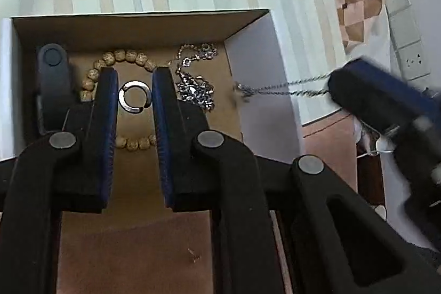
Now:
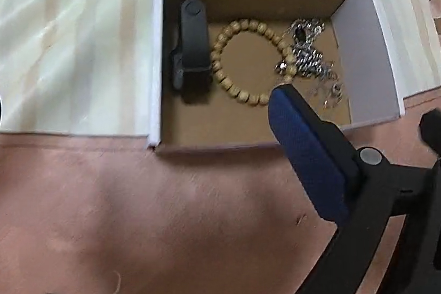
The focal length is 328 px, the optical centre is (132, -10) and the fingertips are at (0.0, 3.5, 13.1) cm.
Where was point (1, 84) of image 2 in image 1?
out of view
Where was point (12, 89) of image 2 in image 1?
out of view
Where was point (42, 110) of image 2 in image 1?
out of view
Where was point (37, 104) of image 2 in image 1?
out of view
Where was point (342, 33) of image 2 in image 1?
[236, 61]
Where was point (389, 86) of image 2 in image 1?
[287, 115]
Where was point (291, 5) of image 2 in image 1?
[177, 33]
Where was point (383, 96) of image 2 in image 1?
[280, 127]
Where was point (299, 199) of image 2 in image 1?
[191, 239]
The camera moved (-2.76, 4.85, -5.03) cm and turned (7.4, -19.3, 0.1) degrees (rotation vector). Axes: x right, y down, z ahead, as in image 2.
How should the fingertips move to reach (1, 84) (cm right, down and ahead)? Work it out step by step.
Match in image 1: out of view, so can't triangulate
Estimated depth ≈ 25.7 cm
Right of the camera ≈ -11.2 cm
Down from the camera ≈ 8.0 cm
Offset = (right, down, depth) − fingertips = (-11.2, 8.0, 25.7) − (0.0, 3.5, 13.1) = (-11.2, 4.5, 12.6) cm
Would closing now pinch that exact spot? no
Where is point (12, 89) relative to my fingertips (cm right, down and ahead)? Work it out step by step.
Match in image 1: out of view, so can't triangulate
Estimated depth ≈ 25.0 cm
Right of the camera ≈ -10.0 cm
Down from the camera ≈ 8.2 cm
Offset = (right, down, depth) − fingertips = (-10.0, 8.2, 25.0) − (0.0, 3.5, 13.1) = (-10.0, 4.7, 11.9) cm
Would closing now pinch that exact spot? no
